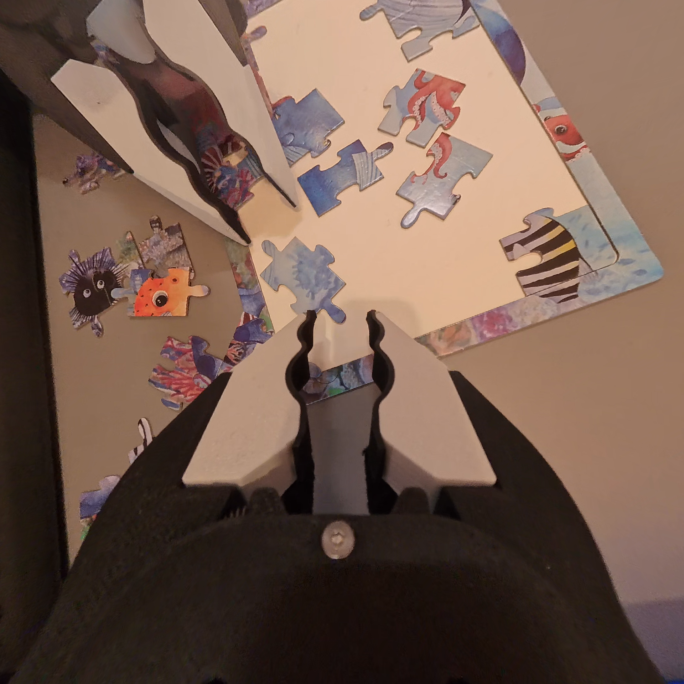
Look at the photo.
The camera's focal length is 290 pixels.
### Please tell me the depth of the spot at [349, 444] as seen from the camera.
16.1 cm

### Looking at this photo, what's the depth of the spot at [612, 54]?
16.1 cm

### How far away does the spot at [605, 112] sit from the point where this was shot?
15.7 cm

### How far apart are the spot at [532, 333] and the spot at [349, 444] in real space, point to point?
11.4 cm

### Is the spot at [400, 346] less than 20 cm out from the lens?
yes

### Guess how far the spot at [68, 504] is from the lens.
19.0 cm

